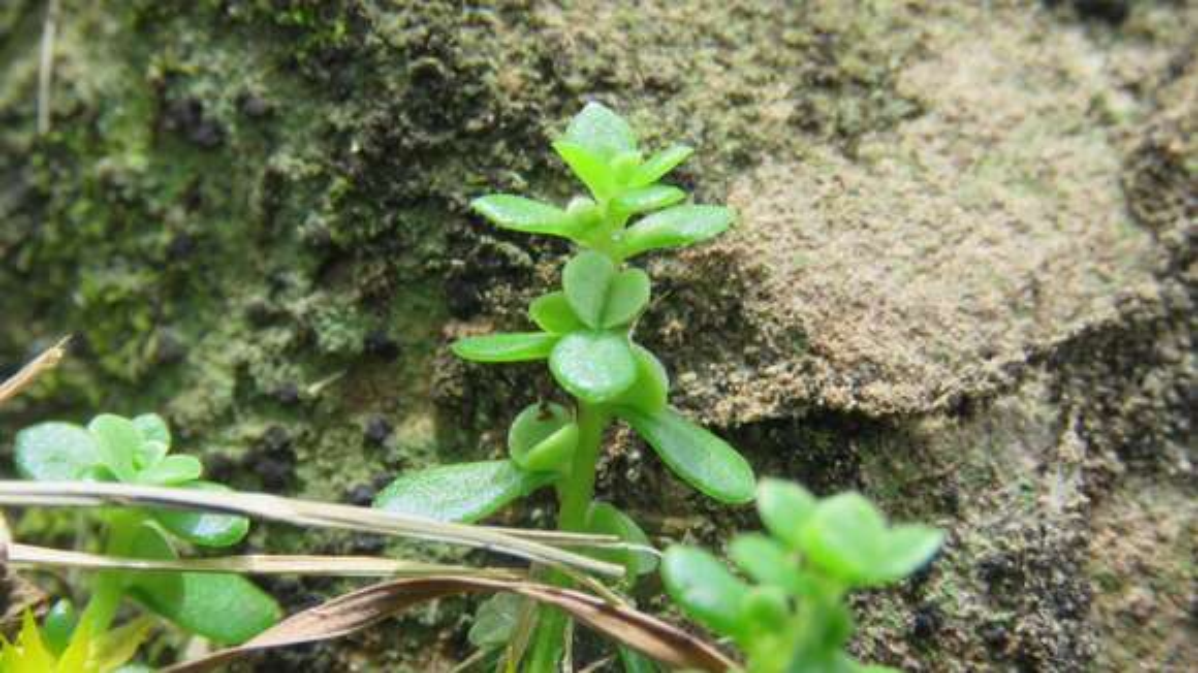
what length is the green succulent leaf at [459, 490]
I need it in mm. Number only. 15
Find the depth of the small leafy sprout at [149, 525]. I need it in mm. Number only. 165
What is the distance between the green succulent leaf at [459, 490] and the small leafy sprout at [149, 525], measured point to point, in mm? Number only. 28
